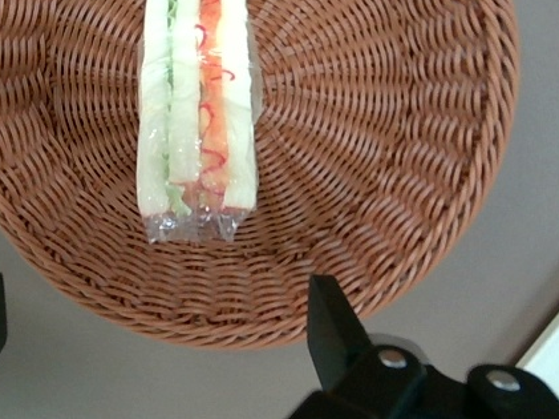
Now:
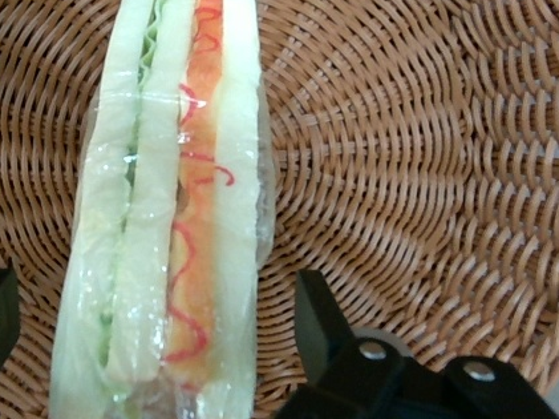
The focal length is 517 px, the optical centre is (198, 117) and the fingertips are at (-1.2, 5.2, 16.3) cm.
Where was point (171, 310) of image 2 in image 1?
[203, 148]
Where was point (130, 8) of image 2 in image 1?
out of view
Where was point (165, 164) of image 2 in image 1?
[191, 70]
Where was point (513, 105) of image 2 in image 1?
[432, 26]
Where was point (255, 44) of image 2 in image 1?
out of view
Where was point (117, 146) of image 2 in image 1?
[160, 63]
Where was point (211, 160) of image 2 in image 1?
[219, 66]
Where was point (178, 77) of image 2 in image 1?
[194, 20]
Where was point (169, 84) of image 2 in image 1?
[188, 25]
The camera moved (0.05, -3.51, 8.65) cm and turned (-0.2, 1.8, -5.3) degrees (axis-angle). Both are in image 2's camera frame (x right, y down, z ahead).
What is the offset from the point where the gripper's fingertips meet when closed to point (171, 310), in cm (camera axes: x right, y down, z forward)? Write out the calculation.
Match in image 1: (203, 148)
Lens distortion: small
Without the rotation = (203, 148) rotated by (0.2, -1.8, 5.3) degrees = (184, 146)
Disparity in y = 146 - 310 = -164 px
Pixels from centre = 146 - 117 = 29 px
Depth = (focal length · move down - pixels from centre · move ahead) / disparity = (517 · (-3.51) - 29 · 8.65) / (-164) = (-1814.67 - 250.85) / (-164) = -2065.52 / (-164) = 12.6 cm
Right of the camera = (x - centre x) · depth / focal length = (171 - 198) · 12.6 / 517 = -0.7 cm
Down from the camera = (y - centre y) · depth / focal length = (310 - 117) · 12.6 / 517 = 4.7 cm
From the fingertips = (right, down, depth) - fingertips = (-0.7, 4.7, 12.6) - (-1.2, 5.2, 16.3) = (0.5, -0.5, -3.7) cm
Is that point where the fingertips would close? maybe
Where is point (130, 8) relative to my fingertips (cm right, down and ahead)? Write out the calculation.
Match in image 1: out of view, so can't triangulate
Depth by eye ≈ 18.1 cm
Right of the camera = (x - centre x) · depth / focal length = (130 - 198) · 18.1 / 517 = -2.4 cm
Down from the camera = (y - centre y) · depth / focal length = (8 - 117) · 18.1 / 517 = -3.8 cm
From the fingertips = (right, down, depth) - fingertips = (-2.4, -3.8, 18.1) - (-1.2, 5.2, 16.3) = (-1.2, -9.0, 1.8) cm
Is that point where the fingertips would close? no
